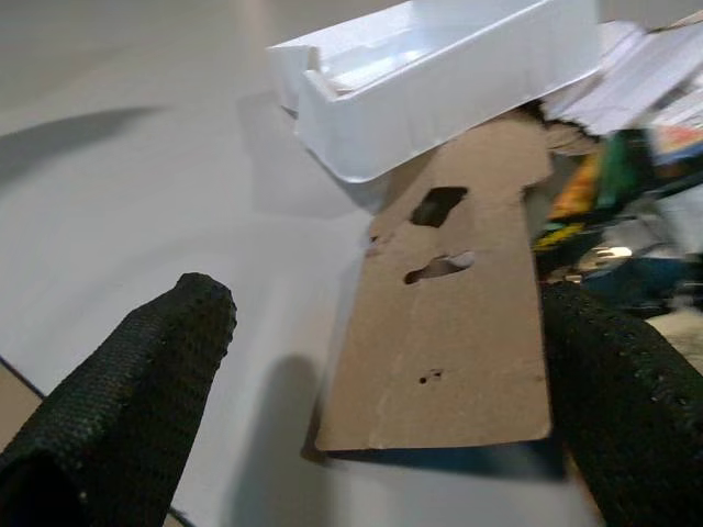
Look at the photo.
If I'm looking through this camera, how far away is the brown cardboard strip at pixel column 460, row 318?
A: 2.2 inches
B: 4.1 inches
B
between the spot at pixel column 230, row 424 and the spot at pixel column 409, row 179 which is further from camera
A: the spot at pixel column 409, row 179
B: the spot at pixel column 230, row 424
A
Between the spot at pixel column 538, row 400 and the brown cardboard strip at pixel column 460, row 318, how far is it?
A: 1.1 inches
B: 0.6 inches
A
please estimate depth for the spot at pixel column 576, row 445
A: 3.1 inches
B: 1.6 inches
A
